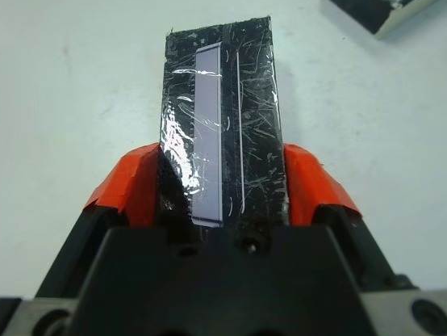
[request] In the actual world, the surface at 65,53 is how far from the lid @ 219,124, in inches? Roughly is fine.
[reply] roughly 5 in
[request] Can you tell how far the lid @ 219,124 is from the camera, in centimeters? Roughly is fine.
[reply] roughly 11 cm
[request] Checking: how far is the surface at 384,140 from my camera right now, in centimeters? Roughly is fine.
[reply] roughly 13 cm
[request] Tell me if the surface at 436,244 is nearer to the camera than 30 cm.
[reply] yes
